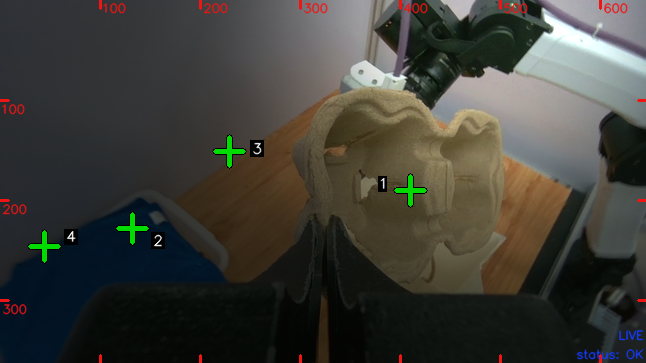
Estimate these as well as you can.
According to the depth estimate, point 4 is 0.59m from the camera.
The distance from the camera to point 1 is 0.18m.
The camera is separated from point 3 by 0.84m.
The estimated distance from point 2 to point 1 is 0.58m.
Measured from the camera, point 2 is 0.59m away.
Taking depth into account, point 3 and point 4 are 0.41m apart.
